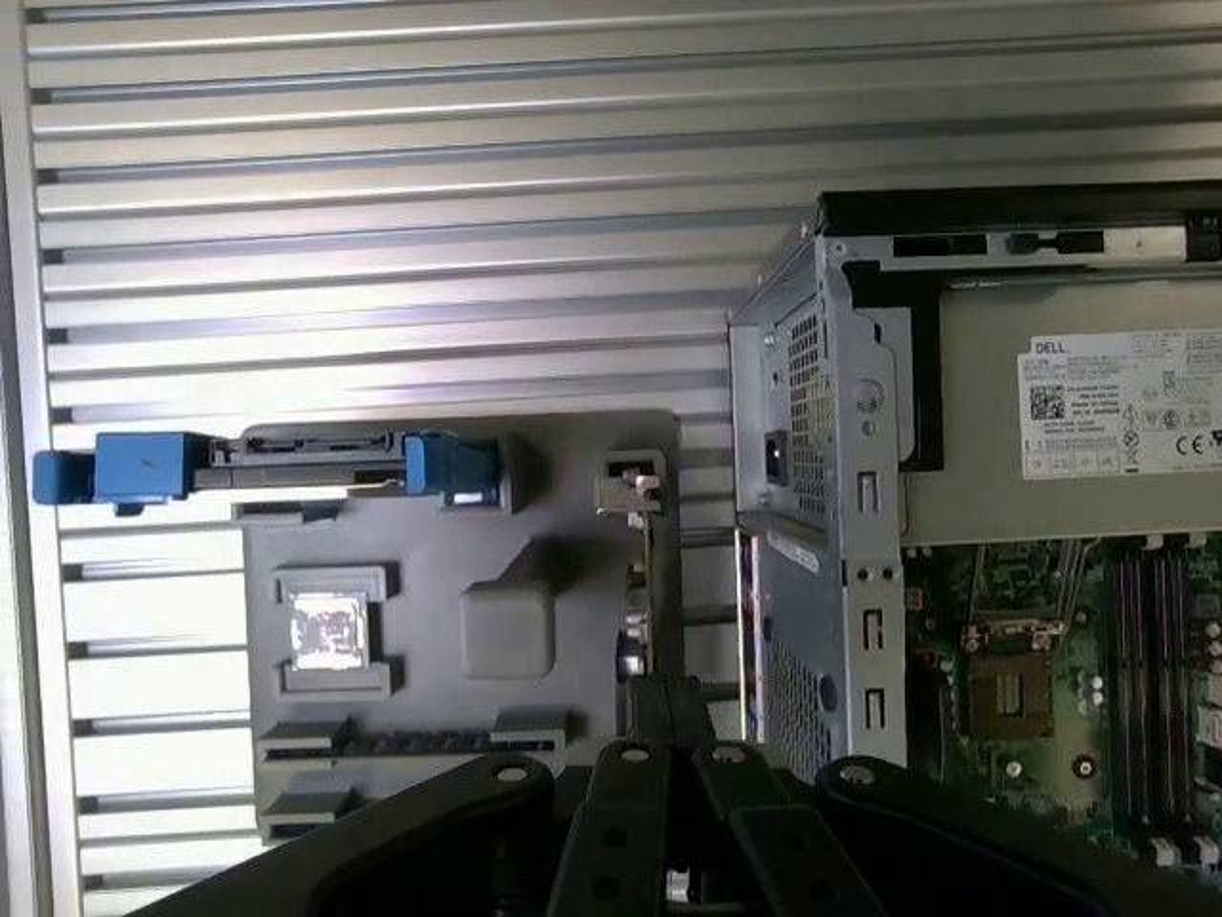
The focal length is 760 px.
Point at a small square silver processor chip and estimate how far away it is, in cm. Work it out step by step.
Location: (329, 621)
Opposite edges: (291, 632), (367, 632)
Apparent size = 367 - 291 = 76 px
True size ≈ 3.7 cm
Depth = focal length · true size / apparent size = 760 · 3.7 / 76 = 37.0 cm
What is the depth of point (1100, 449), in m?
0.22
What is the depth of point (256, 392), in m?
0.38
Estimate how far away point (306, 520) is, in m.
0.34
